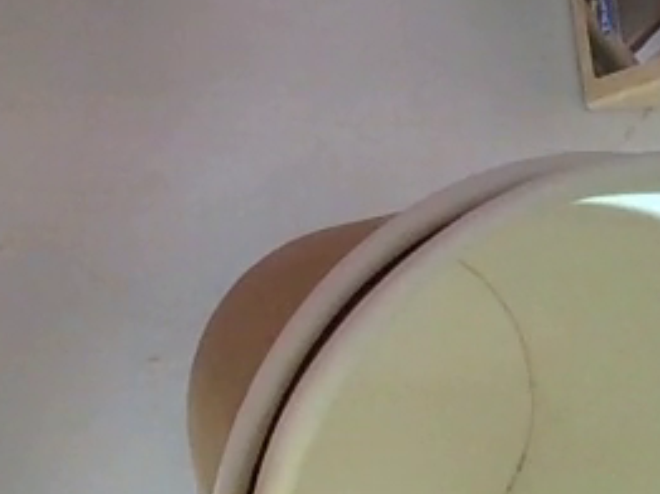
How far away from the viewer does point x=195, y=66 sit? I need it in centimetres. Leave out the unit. 23.0
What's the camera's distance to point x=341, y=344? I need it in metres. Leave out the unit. 0.087
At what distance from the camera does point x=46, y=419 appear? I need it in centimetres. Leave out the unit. 21.7
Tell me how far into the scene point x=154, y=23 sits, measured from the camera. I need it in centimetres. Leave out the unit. 22.7
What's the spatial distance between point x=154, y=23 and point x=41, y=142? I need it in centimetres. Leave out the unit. 3.8
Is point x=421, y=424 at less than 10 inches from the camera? Yes
